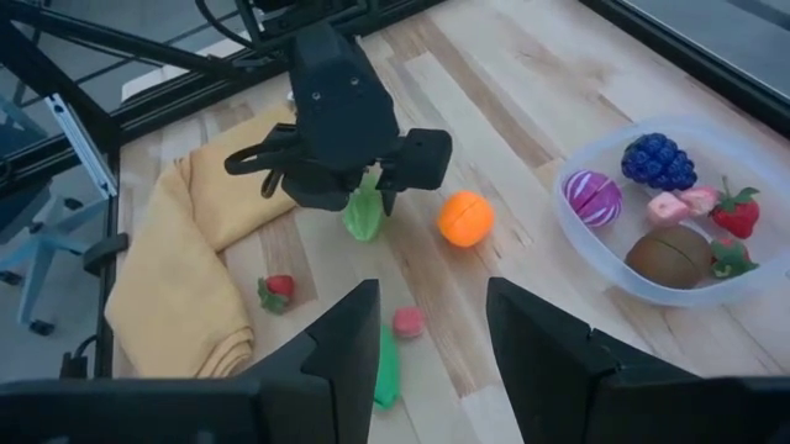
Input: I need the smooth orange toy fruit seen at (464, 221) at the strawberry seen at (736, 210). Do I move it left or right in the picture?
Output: Right
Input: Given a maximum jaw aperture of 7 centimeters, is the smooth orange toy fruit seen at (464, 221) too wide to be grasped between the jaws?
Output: No
